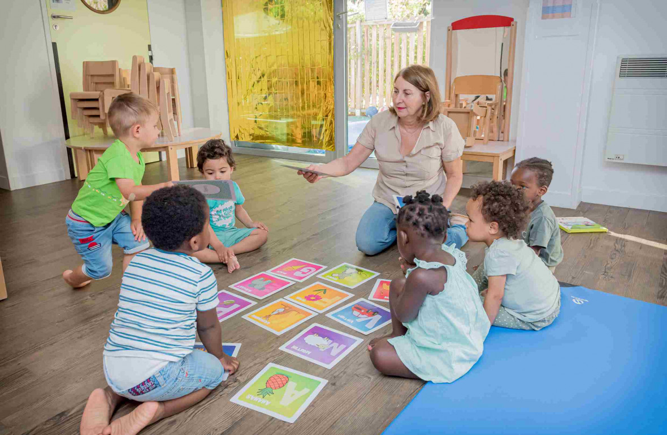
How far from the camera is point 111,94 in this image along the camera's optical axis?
402 cm

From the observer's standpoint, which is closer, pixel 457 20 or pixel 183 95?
pixel 457 20

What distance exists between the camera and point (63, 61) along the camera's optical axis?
4.64 meters

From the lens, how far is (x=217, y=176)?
2689 mm

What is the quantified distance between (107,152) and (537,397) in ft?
6.24

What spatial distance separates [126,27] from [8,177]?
6.20ft

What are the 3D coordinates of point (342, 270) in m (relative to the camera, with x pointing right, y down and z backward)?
(0.05, 0.27, -2.56)

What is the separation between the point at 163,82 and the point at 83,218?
2256 mm

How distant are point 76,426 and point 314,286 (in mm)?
1157

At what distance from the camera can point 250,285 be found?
7.84 feet

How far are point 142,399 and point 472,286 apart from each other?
107 centimetres

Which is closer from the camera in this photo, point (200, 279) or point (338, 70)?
point (200, 279)

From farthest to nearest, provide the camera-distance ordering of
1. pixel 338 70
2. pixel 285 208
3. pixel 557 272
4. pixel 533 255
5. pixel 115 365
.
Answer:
1. pixel 338 70
2. pixel 285 208
3. pixel 557 272
4. pixel 533 255
5. pixel 115 365

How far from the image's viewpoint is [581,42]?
11.1 ft

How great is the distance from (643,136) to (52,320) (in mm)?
3695

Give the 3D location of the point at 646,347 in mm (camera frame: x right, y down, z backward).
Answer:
(1122, 467, -1783)

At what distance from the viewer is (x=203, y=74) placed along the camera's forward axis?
580 cm

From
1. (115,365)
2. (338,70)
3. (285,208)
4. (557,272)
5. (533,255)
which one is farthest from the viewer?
(338,70)

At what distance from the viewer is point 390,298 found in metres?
1.73

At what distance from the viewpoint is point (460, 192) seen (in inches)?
163

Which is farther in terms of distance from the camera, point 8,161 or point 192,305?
point 8,161

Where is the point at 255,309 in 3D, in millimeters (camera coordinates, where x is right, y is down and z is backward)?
(-336, 397, -2135)

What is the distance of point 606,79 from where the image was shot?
3.51 m
